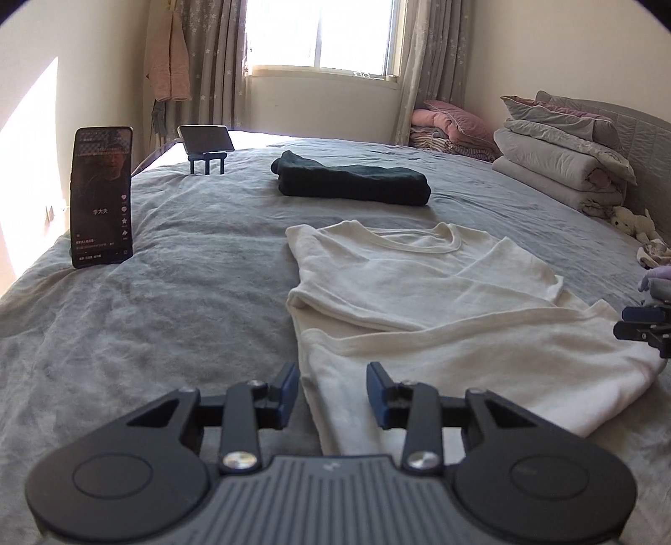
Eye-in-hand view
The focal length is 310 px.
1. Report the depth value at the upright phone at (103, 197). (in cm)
26.8 cm.
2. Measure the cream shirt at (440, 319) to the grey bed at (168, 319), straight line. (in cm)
Roughly 20.9 cm in a straight line.
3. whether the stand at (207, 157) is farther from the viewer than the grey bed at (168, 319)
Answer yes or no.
Yes
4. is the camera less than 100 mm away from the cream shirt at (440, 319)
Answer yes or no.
No
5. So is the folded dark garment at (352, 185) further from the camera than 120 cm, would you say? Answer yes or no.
No
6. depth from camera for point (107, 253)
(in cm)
It's 27.9 cm away.
